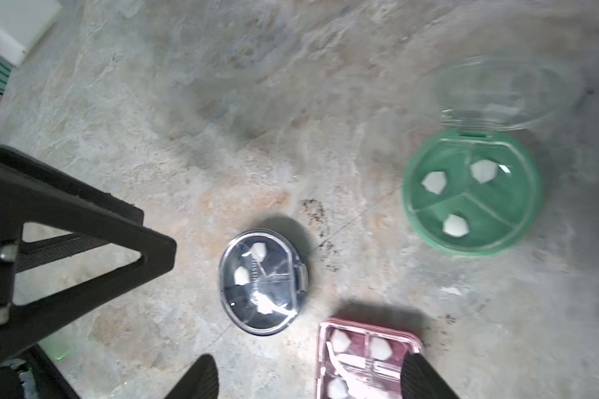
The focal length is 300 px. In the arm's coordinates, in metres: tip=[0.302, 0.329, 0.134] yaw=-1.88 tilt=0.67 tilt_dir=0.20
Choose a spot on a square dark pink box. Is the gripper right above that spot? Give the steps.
Square dark pink box: pixel (358, 381)
Going straight down, the gripper lands at: (365, 295)
Gap right in the image ≈ -0.003 m
Gap up in the image ≈ -0.048 m
Image right, in the arm's axes = (cos(yaw), sin(yaw)) = (cos(-1.88), sin(-1.88)) = (-0.304, -0.953)
Image up, in the arm's axes = (-sin(yaw), cos(yaw)) = (0.953, -0.304)
Move = gap right · image right + gap up · image up = -0.003 · (-0.304, -0.953) + (-0.048) · (0.953, -0.304) = (-0.045, 0.017) m
Target = tip + move = (0.302, 0.329) + (-0.045, 0.017) = (0.257, 0.346) m
Distance to move = √((-0.045)² + 0.017²) = 0.048 m
Lined up (within 0.02 m)? 0.048 ≥ 0.02, so no
